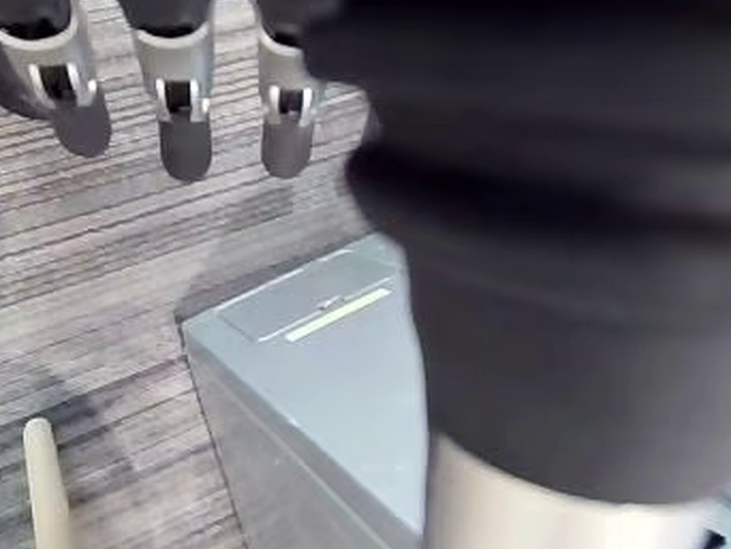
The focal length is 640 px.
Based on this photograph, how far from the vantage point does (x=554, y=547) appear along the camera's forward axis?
0.234 ft

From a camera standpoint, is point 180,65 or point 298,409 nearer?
point 180,65

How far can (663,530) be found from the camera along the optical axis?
2.78 inches

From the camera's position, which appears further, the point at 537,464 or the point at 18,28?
the point at 18,28

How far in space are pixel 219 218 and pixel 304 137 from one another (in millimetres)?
450

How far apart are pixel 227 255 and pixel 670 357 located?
570mm

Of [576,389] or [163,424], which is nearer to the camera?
[576,389]

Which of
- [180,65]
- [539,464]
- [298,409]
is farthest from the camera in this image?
[298,409]

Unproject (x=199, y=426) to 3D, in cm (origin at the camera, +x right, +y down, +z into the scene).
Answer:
(-16.5, 15.2, 63.0)

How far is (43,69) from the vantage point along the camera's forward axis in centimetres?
12.7

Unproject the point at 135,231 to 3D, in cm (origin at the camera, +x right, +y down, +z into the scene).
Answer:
(-20.3, -3.7, 55.0)

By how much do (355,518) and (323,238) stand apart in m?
0.34

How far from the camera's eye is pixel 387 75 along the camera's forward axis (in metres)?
0.05

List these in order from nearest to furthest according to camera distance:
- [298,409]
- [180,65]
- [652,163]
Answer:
[652,163], [180,65], [298,409]

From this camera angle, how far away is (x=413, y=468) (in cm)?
33.3

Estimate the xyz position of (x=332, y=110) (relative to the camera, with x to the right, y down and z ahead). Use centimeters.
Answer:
(-3.4, -16.0, 63.3)

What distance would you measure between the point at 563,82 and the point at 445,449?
1.80 inches

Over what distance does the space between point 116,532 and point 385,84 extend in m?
0.66

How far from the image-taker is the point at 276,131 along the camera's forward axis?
15.7 cm

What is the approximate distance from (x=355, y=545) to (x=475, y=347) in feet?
1.16

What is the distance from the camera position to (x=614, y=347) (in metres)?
0.06

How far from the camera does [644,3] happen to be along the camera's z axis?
0.132 feet

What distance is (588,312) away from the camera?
50 millimetres
